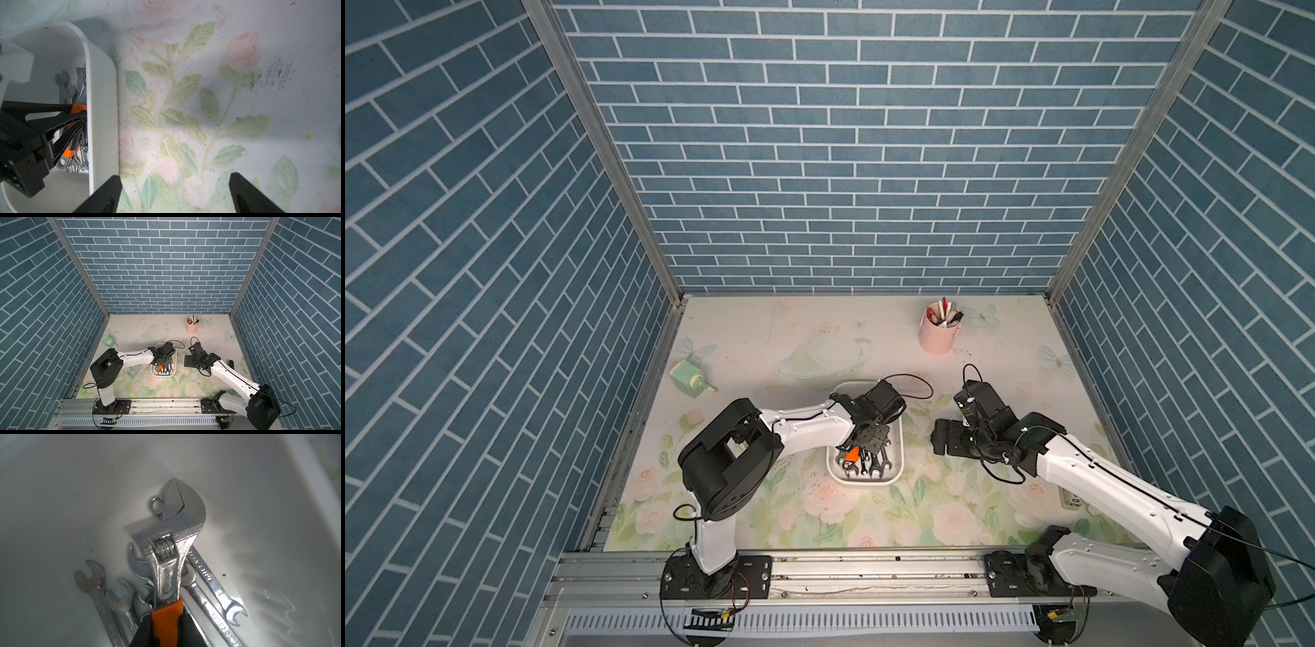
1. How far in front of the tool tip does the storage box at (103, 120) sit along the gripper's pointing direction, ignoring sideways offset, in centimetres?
7.4 centimetres
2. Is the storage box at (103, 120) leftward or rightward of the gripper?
Left
